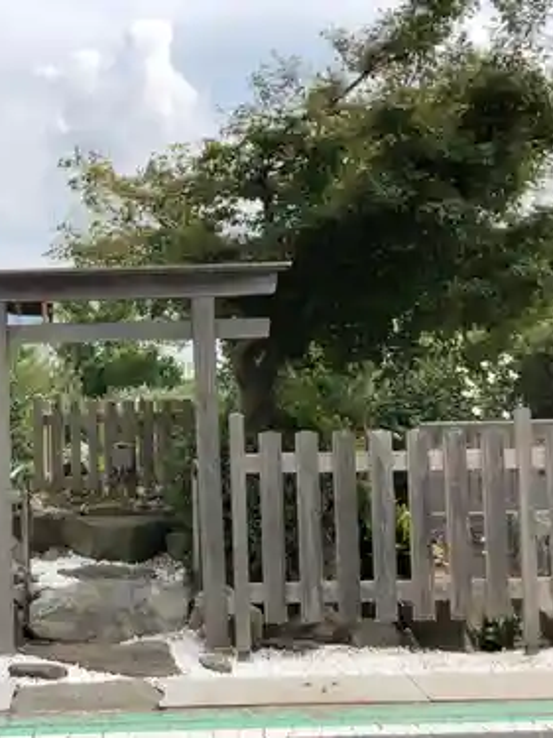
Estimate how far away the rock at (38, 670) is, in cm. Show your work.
Edge pixels: (7, 668), (68, 672)
Real size: about 31.8 cm
Size in pixels = sqrt((68 - 7)^2 + (672 - 668)^2) = 61 px
Focal length: about 1060 px
Distance = focal length * real size / size in pixels = 1060 * 31.8 / 61 = 552.6 cm
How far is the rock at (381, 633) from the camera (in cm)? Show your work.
Edge pixels: (351, 641), (417, 642)
Real size: about 37.4 cm
Size in pixels = sqrt((417 - 351)^2 + (642 - 641)^2) = 66 px
Distance = focal length * real size / size in pixels = 1060 * 37.4 / 66 = 600.7 cm
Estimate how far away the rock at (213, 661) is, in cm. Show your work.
Edge pixels: (198, 661), (232, 664)
Real size: about 18.2 cm
Size in pixels = sqrt((232 - 198)^2 + (664 - 661)^2) = 34 px
Distance = focal length * real size / size in pixels = 1060 * 18.2 / 34 = 567.4 cm
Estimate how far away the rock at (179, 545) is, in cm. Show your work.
Edge pixels: (178, 530), (178, 560)
Real size: about 22.0 cm
Size in pixels = 560 - 530 = 30 px
Distance = focal length * real size / size in pixels = 1060 * 22.0 / 30 = 777.3 cm
